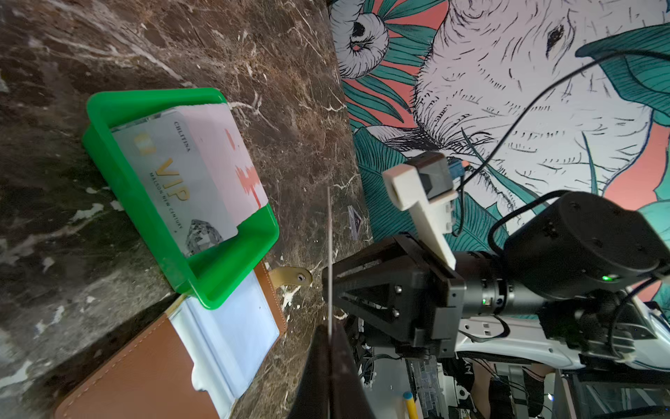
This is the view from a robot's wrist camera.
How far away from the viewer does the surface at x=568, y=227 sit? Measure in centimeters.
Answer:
approximately 15.2 centimeters
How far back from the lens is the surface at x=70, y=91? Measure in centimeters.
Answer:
approximately 13.9 centimeters
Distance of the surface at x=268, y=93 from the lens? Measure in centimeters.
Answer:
approximately 32.1 centimeters
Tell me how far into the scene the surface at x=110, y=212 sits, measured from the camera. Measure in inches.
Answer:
approximately 5.8 inches
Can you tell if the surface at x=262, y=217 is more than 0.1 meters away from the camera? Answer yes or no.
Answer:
yes
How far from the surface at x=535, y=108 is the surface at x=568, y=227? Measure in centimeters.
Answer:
approximately 55.4 centimeters
